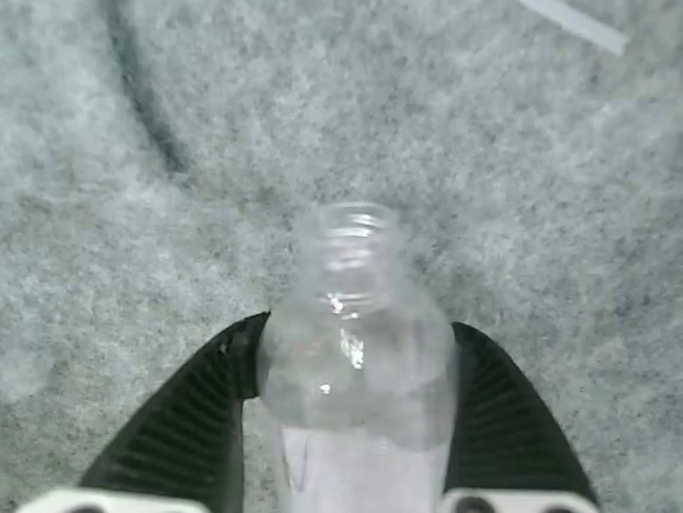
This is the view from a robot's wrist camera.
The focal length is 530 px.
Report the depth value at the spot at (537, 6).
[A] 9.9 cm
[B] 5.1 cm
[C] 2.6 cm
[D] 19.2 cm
A
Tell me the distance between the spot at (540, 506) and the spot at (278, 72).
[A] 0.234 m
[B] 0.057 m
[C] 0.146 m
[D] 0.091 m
D
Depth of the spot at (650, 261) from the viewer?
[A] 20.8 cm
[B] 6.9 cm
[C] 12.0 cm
C
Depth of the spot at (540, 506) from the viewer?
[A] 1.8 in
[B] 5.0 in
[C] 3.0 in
C
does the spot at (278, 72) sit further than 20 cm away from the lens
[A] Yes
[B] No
B
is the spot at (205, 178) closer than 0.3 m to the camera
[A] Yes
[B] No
A
